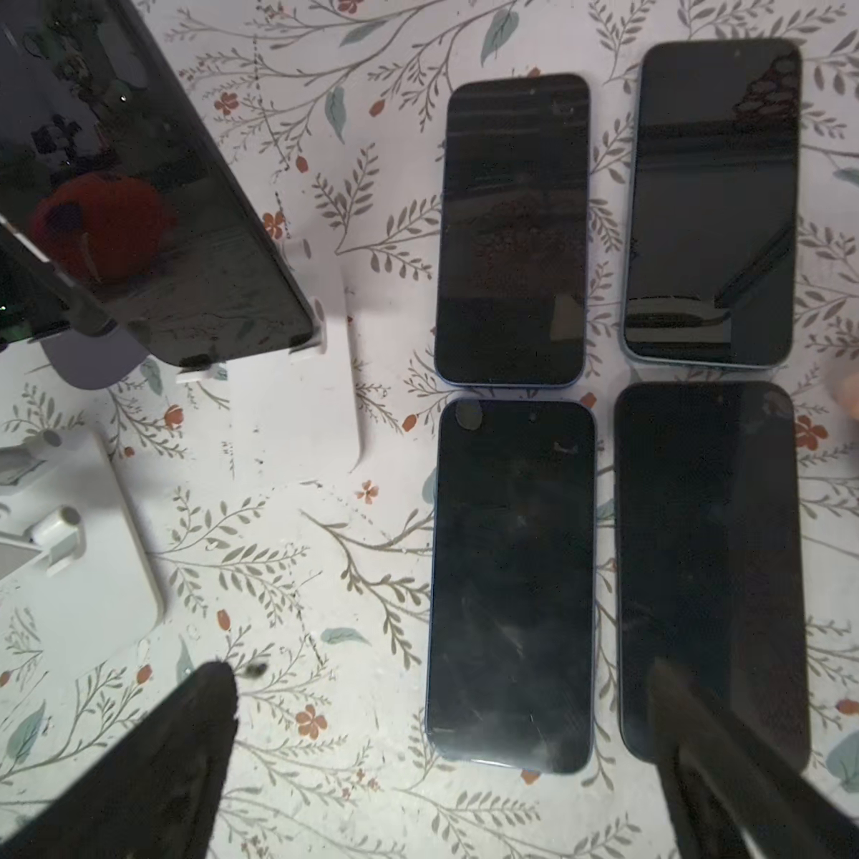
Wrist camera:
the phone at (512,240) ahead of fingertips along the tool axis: 7 inches
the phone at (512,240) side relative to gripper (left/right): right
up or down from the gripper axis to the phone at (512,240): up
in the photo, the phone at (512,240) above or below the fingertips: above
